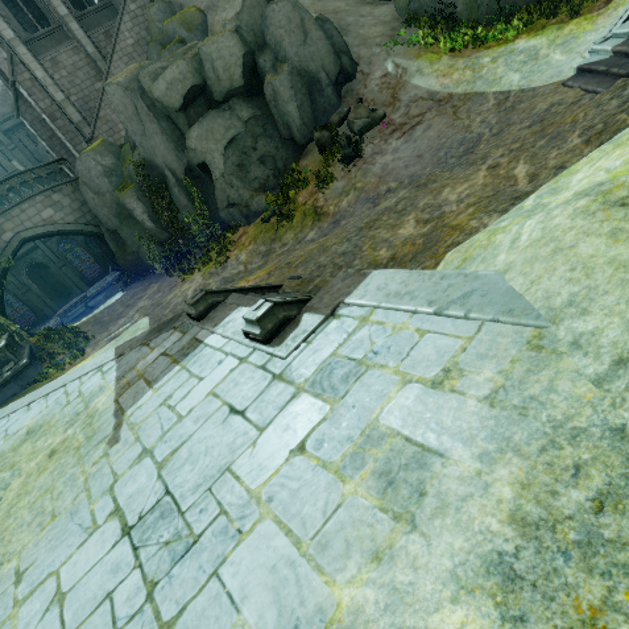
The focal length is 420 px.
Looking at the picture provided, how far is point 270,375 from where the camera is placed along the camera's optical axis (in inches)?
206

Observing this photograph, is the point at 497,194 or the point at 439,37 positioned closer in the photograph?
the point at 497,194

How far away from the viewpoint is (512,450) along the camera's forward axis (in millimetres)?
2689

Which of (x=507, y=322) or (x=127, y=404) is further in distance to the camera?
(x=127, y=404)

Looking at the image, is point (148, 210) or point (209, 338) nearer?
point (209, 338)

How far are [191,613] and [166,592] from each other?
0.41m

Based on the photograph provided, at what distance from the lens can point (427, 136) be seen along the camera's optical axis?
1378 centimetres

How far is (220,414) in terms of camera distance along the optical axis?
5147 millimetres

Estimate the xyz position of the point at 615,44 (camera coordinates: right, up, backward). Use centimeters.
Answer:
(700, 628, -967)

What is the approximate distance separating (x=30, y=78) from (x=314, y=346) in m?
28.8

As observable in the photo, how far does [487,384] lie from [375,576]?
1599mm

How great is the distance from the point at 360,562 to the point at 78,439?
242 inches

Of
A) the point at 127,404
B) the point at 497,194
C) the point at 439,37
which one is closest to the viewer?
the point at 127,404

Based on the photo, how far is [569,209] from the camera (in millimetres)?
4092

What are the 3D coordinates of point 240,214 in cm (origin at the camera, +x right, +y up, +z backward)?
(-302, 413, -1770)

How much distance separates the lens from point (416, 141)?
14.0 metres

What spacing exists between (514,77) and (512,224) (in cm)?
1060

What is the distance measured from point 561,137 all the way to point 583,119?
59 centimetres

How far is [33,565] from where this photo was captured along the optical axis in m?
4.83

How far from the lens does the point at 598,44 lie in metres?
10.4

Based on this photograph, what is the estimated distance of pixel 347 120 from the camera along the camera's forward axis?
51.5ft

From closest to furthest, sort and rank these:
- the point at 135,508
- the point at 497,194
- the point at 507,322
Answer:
1. the point at 507,322
2. the point at 135,508
3. the point at 497,194

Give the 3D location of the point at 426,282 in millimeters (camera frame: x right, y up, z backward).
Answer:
(1305, 364, -4846)
